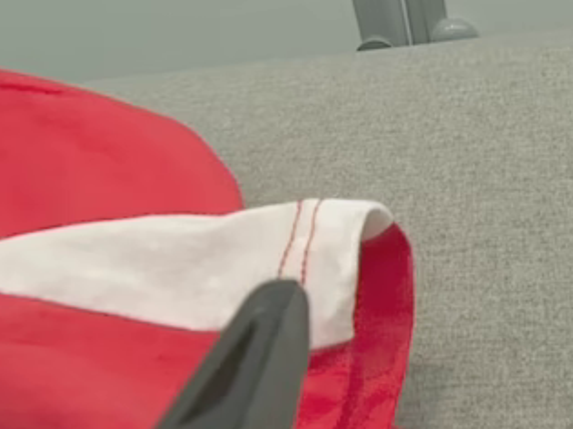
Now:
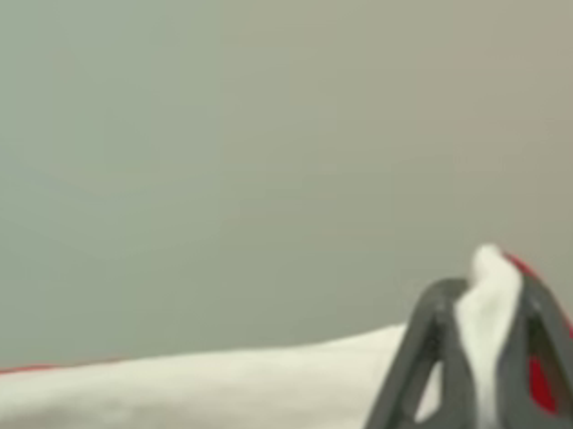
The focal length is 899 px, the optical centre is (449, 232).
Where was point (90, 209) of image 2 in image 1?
out of view
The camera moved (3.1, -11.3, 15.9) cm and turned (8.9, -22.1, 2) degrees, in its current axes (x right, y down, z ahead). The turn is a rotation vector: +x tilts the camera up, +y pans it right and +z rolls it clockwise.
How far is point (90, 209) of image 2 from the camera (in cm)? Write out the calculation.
Same point in image 1: out of view, so can't triangulate
Estimated depth ≈ 64.4 cm
